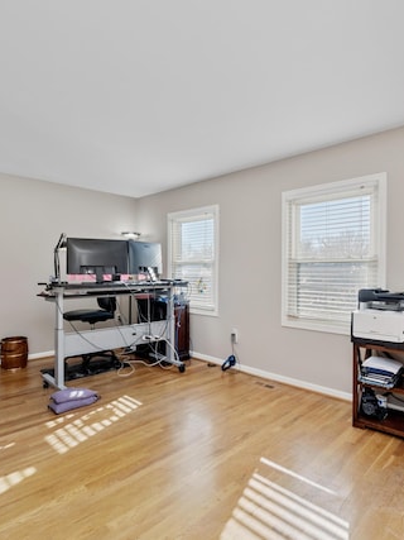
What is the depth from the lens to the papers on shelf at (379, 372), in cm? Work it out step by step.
Edge pixels: (359, 366), (403, 375)
Real size parallel to the image plane ~ 35.4 cm
Size in the image = sqrt((403 - 359)**2 + (375 - 366)**2) = 45 px
Focal length ~ 340 px
Depth = focal length * real size / size in the image = 340 * 35.4 / 45 = 267.5 cm
